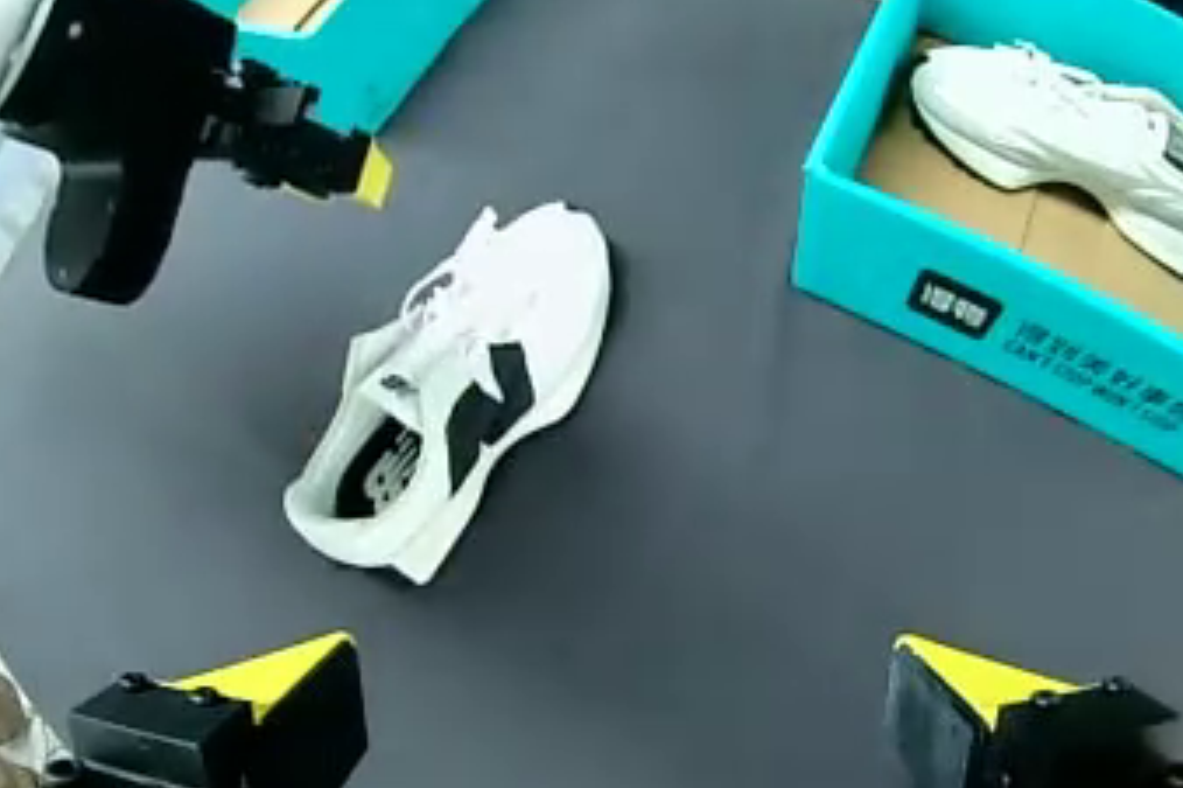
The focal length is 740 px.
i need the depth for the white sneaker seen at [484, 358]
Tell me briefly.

In camera coordinates, the white sneaker seen at [484, 358] has a depth of 0.452 m.

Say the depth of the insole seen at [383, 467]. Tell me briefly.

The insole seen at [383, 467] appears at a camera distance of 0.475 m.

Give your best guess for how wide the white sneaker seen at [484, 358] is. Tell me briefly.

The width of the white sneaker seen at [484, 358] is 0.115 m.

